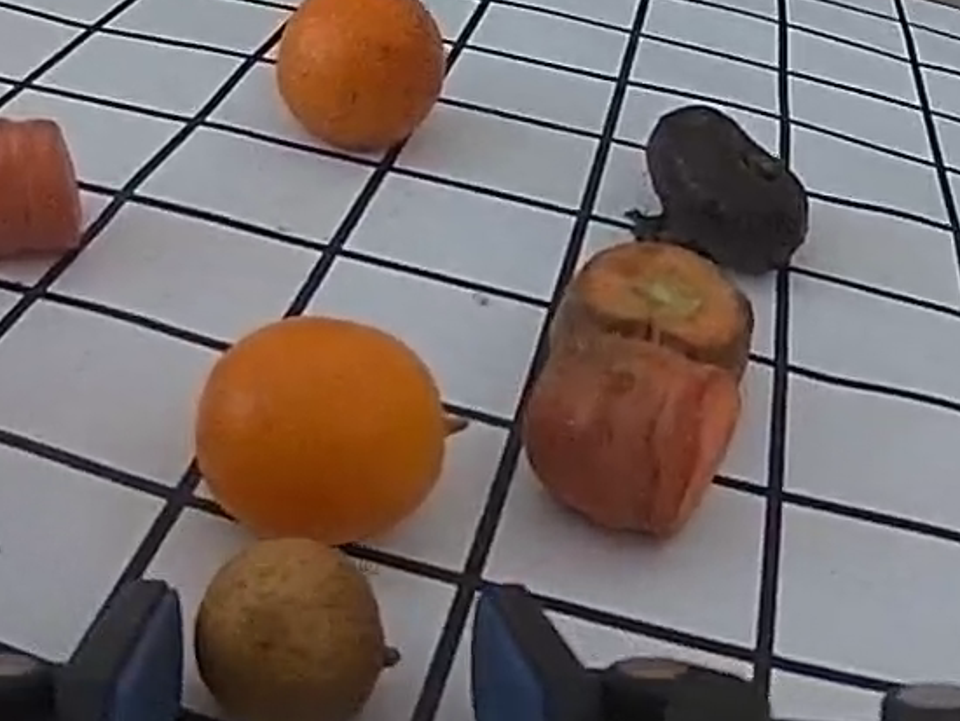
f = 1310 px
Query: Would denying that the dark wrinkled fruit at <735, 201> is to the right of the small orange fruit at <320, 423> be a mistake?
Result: yes
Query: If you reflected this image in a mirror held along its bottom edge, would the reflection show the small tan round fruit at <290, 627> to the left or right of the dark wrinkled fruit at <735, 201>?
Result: left
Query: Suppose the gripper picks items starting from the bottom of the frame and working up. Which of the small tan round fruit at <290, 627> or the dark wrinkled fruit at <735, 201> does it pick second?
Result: the dark wrinkled fruit
